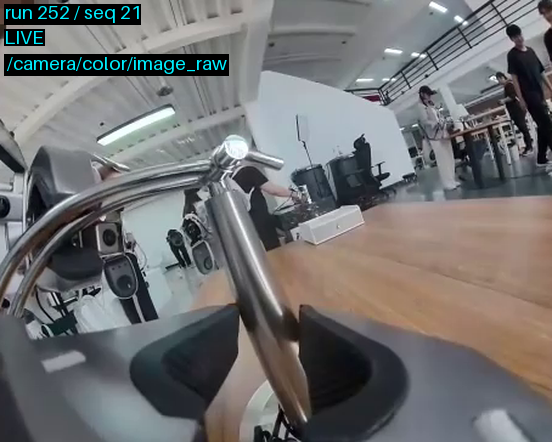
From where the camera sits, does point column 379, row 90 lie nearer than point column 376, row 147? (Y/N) N.
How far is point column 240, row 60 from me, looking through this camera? 6.0 feet.
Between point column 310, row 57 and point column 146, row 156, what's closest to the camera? Point column 146, row 156.
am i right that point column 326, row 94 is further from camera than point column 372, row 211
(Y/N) Y.
